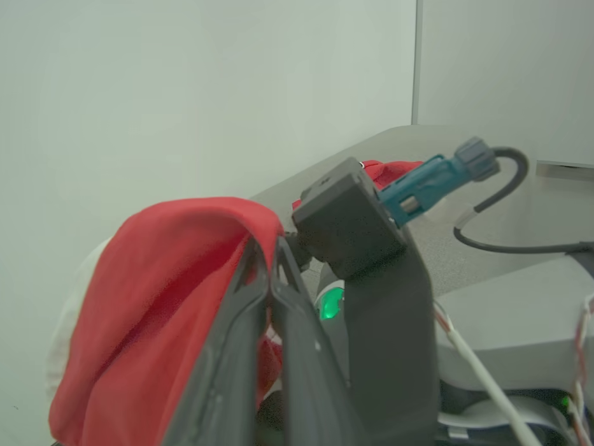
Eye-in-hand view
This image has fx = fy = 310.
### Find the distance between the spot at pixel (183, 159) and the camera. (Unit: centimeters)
66.5 centimeters.

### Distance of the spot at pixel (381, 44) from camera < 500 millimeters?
No.

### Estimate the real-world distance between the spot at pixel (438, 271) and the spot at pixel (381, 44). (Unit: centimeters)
118.8 centimeters.

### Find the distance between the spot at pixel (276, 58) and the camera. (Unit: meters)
0.835 meters.

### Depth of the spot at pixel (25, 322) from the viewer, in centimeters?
45.8 centimeters.

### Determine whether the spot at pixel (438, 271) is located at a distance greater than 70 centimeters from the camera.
No.

